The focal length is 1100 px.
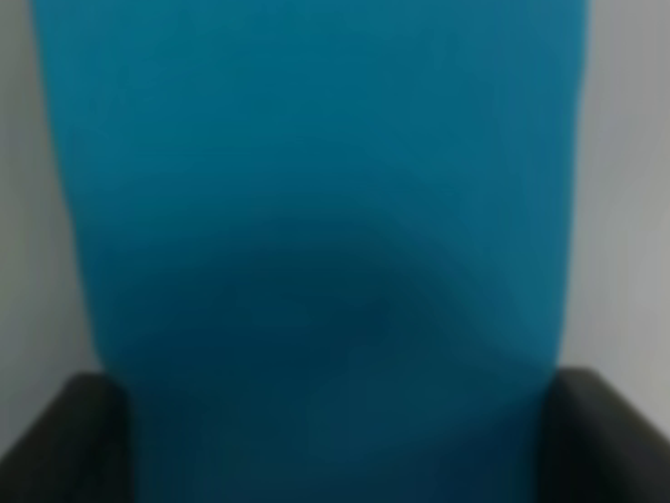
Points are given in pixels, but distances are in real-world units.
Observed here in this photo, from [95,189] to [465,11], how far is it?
0.043 metres

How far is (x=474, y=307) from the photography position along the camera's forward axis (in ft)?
0.398

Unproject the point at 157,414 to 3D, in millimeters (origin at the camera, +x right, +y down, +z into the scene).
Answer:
(-19, 18, 120)

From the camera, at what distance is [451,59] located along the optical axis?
11.5 cm

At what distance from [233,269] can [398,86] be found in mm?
27

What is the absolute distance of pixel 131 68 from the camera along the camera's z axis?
113mm

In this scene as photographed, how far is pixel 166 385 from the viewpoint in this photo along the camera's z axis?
0.392 ft

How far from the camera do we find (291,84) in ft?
0.377

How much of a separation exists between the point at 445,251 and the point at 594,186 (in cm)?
2.5

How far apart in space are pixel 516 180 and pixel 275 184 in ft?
0.084

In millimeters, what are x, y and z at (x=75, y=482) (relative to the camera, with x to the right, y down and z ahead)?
(-23, 20, 97)

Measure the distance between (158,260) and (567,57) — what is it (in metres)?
0.048

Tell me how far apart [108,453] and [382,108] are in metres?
0.045

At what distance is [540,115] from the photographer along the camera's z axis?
0.116m

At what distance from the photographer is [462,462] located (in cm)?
12.5

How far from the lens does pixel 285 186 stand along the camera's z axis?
0.387ft

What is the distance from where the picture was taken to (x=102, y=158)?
11.5 cm

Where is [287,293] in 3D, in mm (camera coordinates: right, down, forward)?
(-5, 5, 121)
